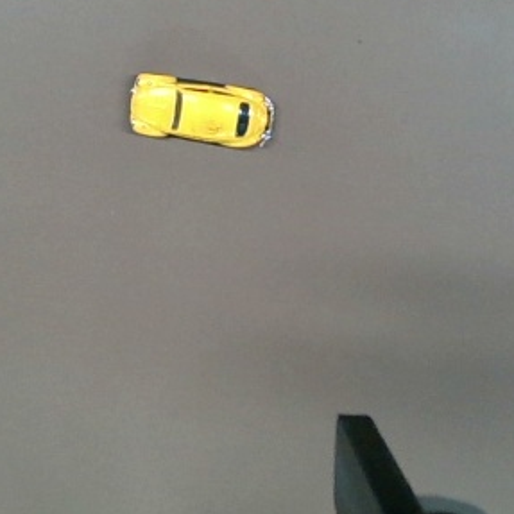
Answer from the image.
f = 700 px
### Check whether the width of the yellow beetle car at (208, 111) is under 3 centimetres. Answer yes or no.
no

### From the camera, how far is the yellow beetle car at (208, 111) in centimeters? A rough figure will do. Write numbers in words.
fifty-one centimetres

